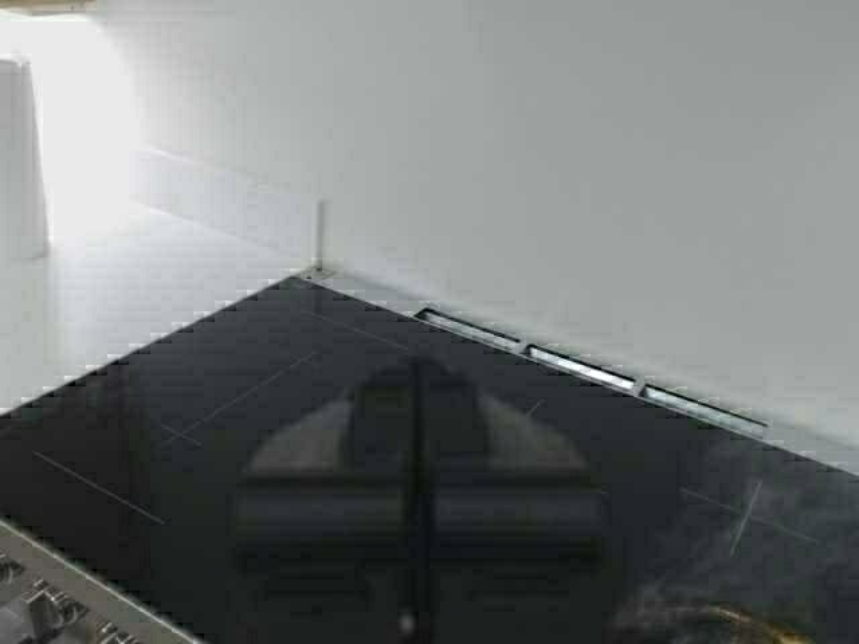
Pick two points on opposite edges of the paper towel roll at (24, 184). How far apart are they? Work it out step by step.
True size ≈ 24.1 cm
Edge pixels: (24, 61), (24, 258)
Apparent size = 258 − 61 = 197 px
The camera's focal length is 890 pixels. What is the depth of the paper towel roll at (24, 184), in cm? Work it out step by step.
Distance = focal length × true size ÷ apparent size = 890 × 24.1 ÷ 197 = 108.9 cm
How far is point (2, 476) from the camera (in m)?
0.76
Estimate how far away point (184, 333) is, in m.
1.00
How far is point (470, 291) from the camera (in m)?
1.10
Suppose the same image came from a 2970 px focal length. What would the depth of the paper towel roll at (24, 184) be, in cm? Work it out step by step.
Distance = focal length × true size ÷ apparent size = 2970 × 24.1 ÷ 197 = 363.3 cm
